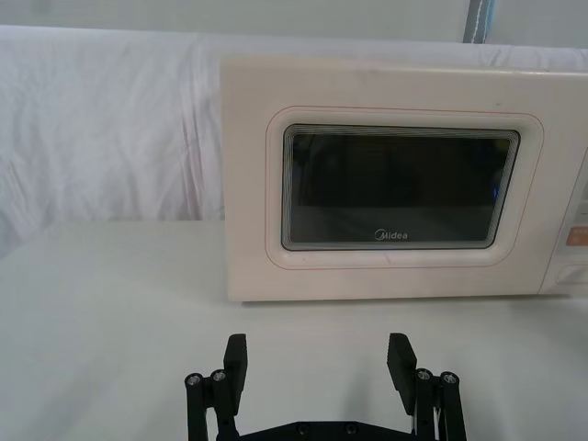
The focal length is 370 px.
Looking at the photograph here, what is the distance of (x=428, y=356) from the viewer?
337 millimetres

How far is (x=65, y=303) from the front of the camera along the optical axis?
404mm

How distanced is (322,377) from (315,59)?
0.270 m

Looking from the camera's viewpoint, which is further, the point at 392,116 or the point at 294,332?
the point at 294,332

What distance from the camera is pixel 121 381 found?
1.012 ft

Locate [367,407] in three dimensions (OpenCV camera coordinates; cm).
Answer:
(5.7, 14.8, 28.8)

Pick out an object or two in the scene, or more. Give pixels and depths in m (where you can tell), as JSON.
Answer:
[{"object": "wrinkled white cloth backdrop", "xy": [110, 130], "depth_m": 0.630}, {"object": "dark rounded window", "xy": [398, 187]}]

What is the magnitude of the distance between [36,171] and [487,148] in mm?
712

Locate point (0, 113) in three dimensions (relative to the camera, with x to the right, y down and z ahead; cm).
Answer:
(-49.5, -18.1, 60.4)

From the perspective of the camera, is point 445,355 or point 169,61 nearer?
point 445,355

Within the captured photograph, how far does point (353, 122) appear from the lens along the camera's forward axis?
1.048 feet

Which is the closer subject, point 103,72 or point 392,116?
point 392,116

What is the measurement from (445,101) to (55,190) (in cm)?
66.6

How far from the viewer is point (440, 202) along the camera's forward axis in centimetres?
36.7

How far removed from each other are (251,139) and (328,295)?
18.3 centimetres

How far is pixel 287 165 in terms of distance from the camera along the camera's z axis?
33.2cm

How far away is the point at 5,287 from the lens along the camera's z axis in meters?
0.427

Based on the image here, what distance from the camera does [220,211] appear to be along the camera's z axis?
2.321 feet
